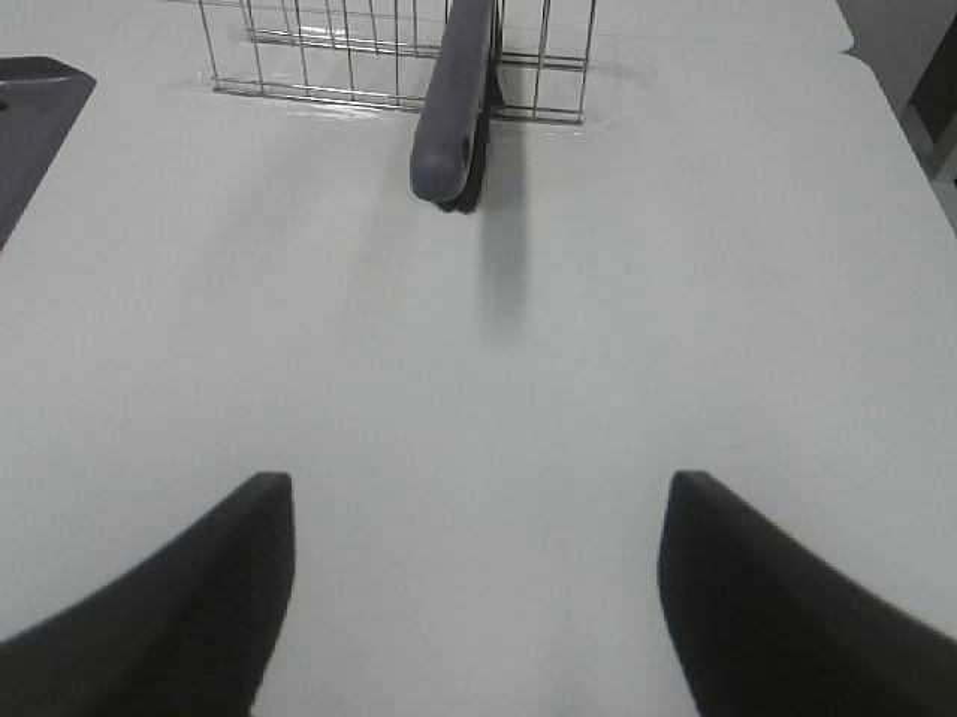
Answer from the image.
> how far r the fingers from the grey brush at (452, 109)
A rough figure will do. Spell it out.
Twenty-eight centimetres.
